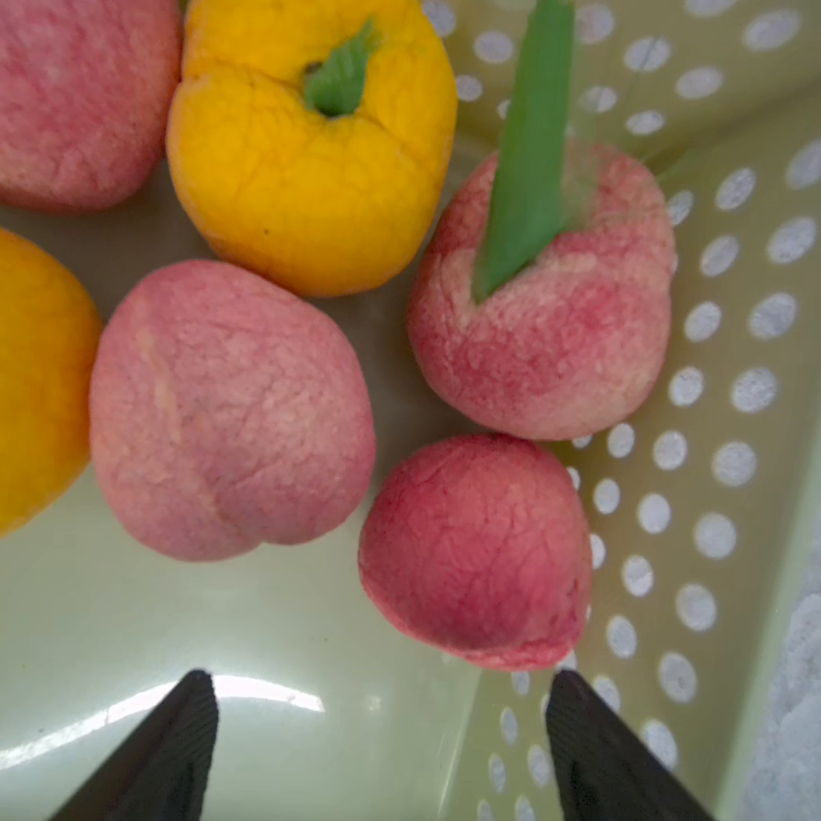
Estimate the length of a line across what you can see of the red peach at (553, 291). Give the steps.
Real span ≈ 5.7 cm
Edges: (417, 282), (669, 300)
Span in pixels = sqrt((669 - 417)^2 + (300 - 282)^2) = 253 px
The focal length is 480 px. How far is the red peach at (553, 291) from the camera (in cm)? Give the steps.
Depth = focal length * real span / span in pixels = 480 * 5.7 / 253 = 10.8 cm
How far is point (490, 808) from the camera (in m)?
0.148
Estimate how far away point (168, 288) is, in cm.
9.3
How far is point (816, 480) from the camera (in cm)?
9.2
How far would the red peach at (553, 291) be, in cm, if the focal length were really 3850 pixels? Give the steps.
Depth = focal length * real span / span in pixels = 3850 * 5.7 / 253 = 86.7 cm
